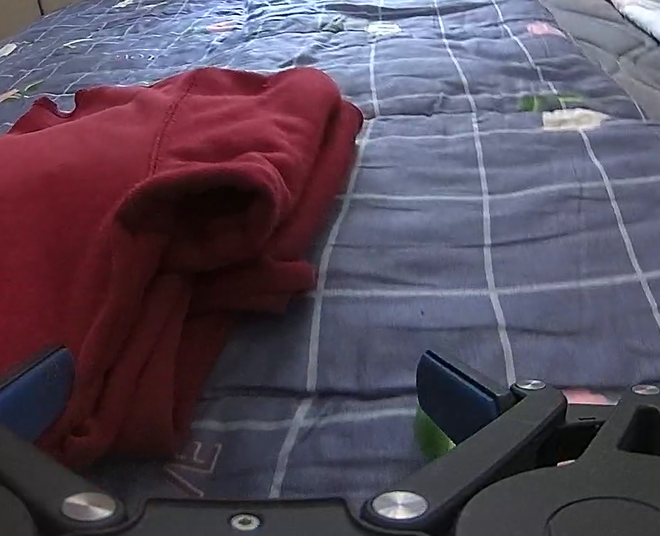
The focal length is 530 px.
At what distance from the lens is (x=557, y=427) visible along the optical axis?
0.087 m

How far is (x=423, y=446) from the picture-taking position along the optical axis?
149 millimetres

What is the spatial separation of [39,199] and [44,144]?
59 mm

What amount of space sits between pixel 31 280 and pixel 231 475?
107 millimetres

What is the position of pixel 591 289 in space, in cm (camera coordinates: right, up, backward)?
(10.5, -1.0, -19.4)

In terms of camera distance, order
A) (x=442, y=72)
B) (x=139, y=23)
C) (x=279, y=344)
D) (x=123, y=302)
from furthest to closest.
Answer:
(x=139, y=23), (x=442, y=72), (x=279, y=344), (x=123, y=302)

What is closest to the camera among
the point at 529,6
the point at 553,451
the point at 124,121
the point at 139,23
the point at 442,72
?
the point at 553,451

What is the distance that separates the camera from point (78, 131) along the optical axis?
9.97 inches

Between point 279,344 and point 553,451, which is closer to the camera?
point 553,451

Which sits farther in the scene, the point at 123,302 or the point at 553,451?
the point at 123,302

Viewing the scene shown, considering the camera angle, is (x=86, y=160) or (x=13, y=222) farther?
(x=86, y=160)

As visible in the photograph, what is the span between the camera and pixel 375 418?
16.0 centimetres

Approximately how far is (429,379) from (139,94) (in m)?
0.244

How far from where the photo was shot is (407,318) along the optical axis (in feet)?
0.629

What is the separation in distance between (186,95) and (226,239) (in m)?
0.141

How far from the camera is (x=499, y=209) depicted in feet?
0.792

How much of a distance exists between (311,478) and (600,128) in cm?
26.8

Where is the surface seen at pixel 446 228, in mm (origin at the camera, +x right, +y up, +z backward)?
(52, 17, -233)

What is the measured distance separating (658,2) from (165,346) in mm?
917

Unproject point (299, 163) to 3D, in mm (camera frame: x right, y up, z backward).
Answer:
(-11, 41, -205)

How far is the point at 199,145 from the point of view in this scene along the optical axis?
21.3cm

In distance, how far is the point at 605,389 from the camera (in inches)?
6.26

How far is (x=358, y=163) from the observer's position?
0.283m
